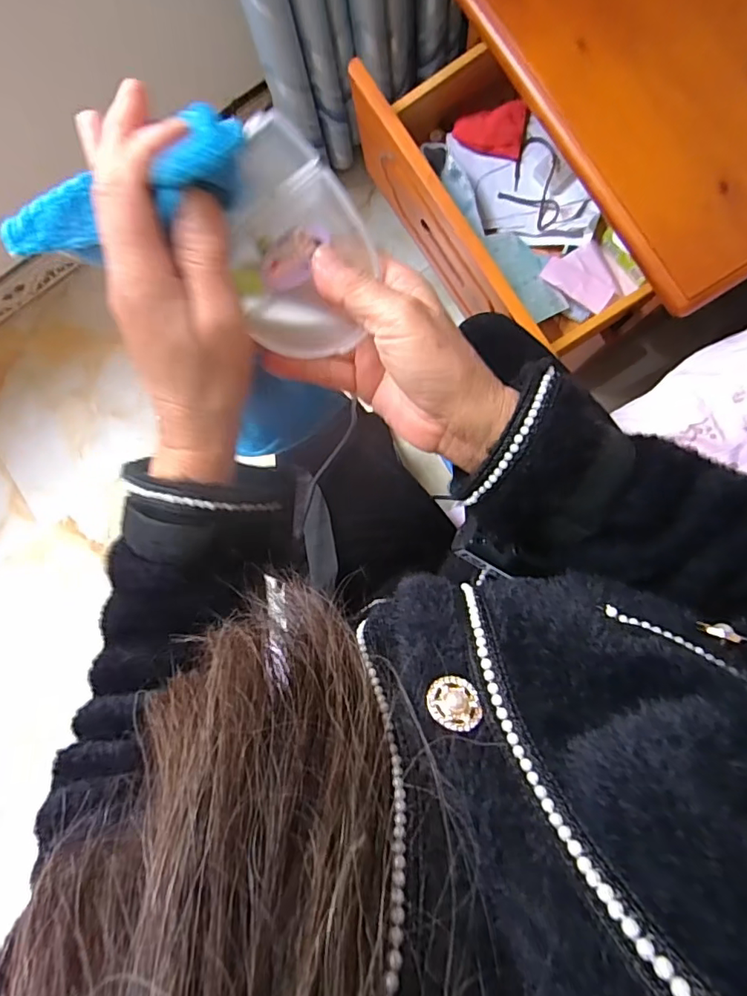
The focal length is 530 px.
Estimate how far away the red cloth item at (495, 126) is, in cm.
72.9
